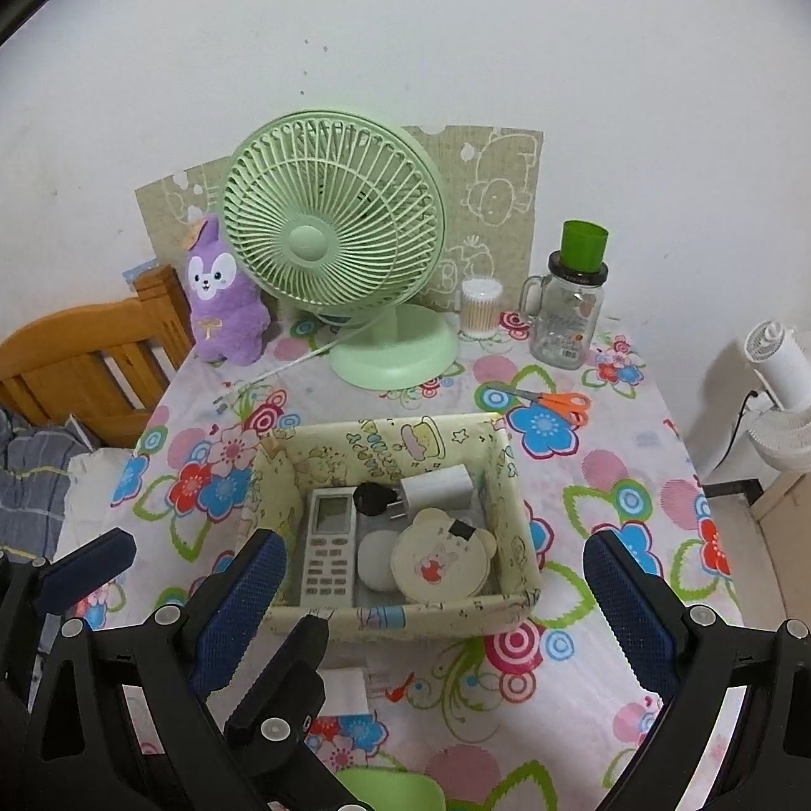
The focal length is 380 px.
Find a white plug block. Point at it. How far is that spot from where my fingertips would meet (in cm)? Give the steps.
Where the fingertips would meet: at (437, 533), depth ~ 12.9 cm
White plug block: at (439, 486), depth ~ 31.1 cm
Ahead = object depth - fingertip depth = 31.1 - 12.9 = 18.2 cm
Right of the fingertips ~ 0.3 cm
Down from the fingertips ~ 1.2 cm
Total distance = sqrt(ahead**2 + right**2 + down**2) = sqrt(18.2**2 + 0.3**2 + 1.2**2) = 18.2 cm
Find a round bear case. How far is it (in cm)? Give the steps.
Pixel: (444, 554)
Edges: (396, 541), (485, 583)
Span in the image = sqrt((485 - 396)**2 + (583 - 541)**2) = 98 px
Physical span ~ 7.4 cm
Distance = focal length * physical span / span in the image = 380 * 7.4 / 98 = 28.7 cm
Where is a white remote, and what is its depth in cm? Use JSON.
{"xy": [330, 549], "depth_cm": 30.1}
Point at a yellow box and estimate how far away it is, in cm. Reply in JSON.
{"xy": [517, 518], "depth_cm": 24.5}
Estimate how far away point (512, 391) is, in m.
0.456
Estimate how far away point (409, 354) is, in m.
0.474
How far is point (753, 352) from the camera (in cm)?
47.5
